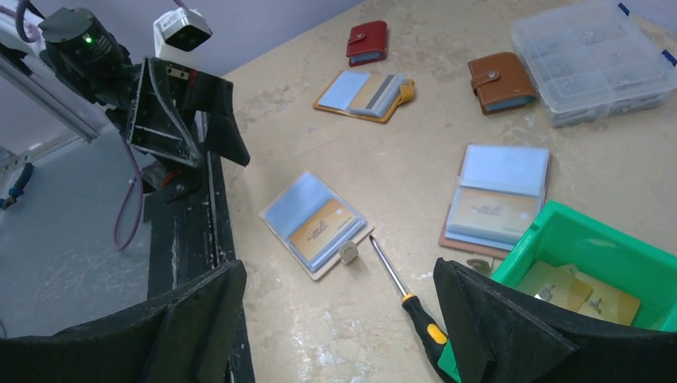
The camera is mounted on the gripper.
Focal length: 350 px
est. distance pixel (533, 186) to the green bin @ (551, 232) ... 9 centimeters
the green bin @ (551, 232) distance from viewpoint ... 33 centimeters
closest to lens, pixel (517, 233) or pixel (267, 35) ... pixel (517, 233)
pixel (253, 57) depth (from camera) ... 85 centimeters
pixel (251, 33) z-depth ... 81 centimeters
